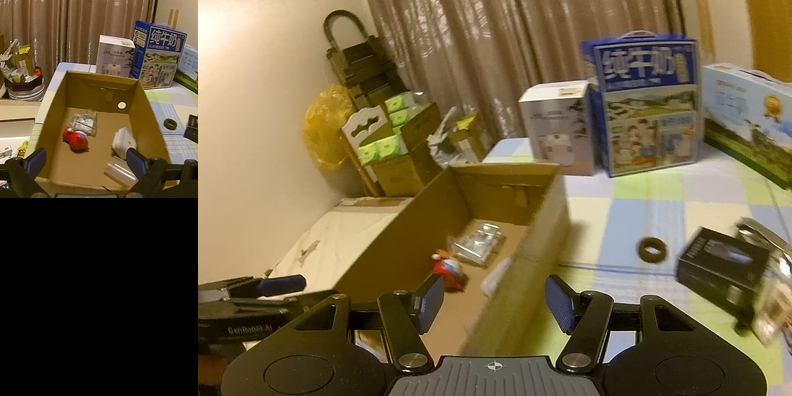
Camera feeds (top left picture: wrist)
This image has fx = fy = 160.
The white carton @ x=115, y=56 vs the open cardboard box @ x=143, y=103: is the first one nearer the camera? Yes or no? No.
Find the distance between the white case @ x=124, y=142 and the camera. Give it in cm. Approximately 35.4 centimeters.
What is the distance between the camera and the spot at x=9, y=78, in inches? Somewhere near 40.3 inches.
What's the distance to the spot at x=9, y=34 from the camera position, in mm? 1435 millimeters.
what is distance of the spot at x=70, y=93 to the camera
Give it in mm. 487 millimeters.
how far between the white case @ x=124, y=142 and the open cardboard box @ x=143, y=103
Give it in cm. 10.9 centimeters or so.
